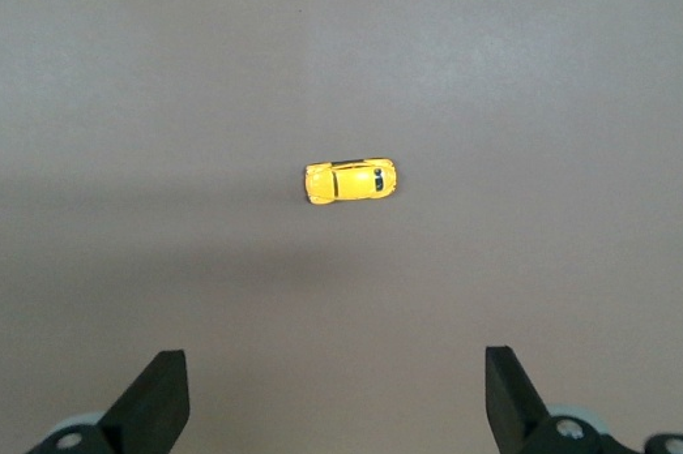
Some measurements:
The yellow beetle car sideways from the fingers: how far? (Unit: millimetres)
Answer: right: 3mm
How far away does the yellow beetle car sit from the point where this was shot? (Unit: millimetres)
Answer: around 574mm
